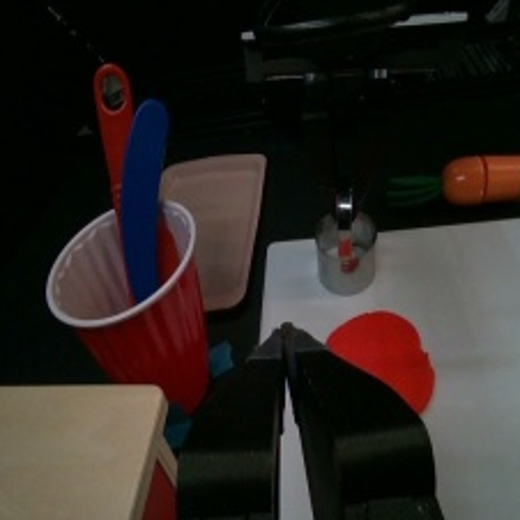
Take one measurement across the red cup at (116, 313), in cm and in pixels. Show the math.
True span ≈ 8.4 cm
Edges: (61, 320), (200, 304)
Apparent span = √((200 - 61)² + (320 - 304)²) = 140 px
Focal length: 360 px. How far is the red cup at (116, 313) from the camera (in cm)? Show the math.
Depth = focal length × true span / apparent span = 360 × 8.4 / 140 = 21.6 cm
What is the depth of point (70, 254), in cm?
25.2
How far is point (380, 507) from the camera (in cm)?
7.1
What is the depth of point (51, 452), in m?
0.160
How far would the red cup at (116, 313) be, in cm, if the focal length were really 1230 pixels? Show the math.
Depth = focal length × true span / apparent span = 1230 × 8.4 / 140 = 73.8 cm
